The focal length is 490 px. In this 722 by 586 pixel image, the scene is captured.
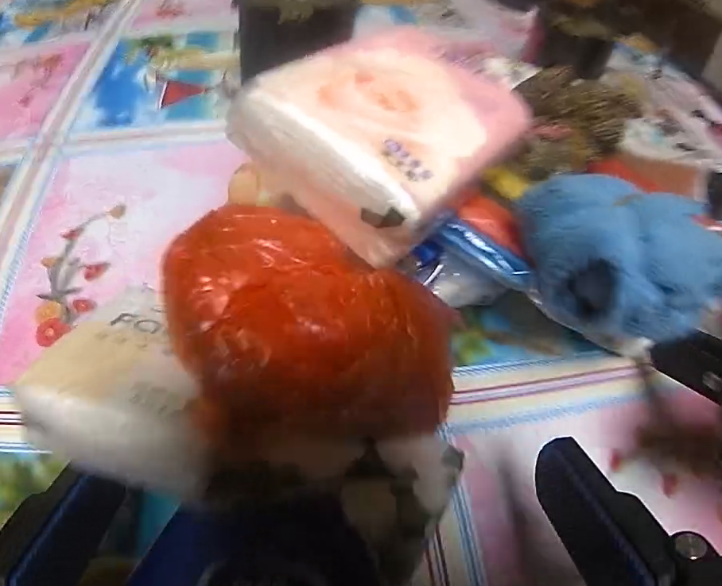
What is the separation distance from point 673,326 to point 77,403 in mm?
137

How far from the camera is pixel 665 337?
11.0 centimetres

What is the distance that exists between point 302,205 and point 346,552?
78mm

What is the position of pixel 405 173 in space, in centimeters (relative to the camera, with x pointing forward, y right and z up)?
(10.4, 1.0, 2.6)

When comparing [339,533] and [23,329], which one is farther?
[23,329]

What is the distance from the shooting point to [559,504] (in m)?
0.096

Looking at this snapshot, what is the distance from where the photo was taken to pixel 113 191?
0.620 ft

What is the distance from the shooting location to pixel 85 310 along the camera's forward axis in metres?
0.151

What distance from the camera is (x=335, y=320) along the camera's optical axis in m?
0.093

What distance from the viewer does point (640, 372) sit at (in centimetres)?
16.7

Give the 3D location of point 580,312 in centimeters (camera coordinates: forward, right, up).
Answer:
(11.8, 5.7, -0.5)

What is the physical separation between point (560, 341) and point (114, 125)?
23.2 centimetres

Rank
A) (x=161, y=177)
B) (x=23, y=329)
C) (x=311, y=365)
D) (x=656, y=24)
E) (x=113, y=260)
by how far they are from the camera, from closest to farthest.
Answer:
(x=311, y=365), (x=23, y=329), (x=113, y=260), (x=161, y=177), (x=656, y=24)

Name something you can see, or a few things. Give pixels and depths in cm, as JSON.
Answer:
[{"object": "pink tissue pack", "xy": [380, 144], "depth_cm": 10.6}, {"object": "red bag", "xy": [308, 333], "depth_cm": 9.0}]

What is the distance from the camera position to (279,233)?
10.2cm

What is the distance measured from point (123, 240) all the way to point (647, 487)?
0.213 metres

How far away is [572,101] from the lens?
0.546ft

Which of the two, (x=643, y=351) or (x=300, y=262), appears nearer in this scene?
(x=300, y=262)
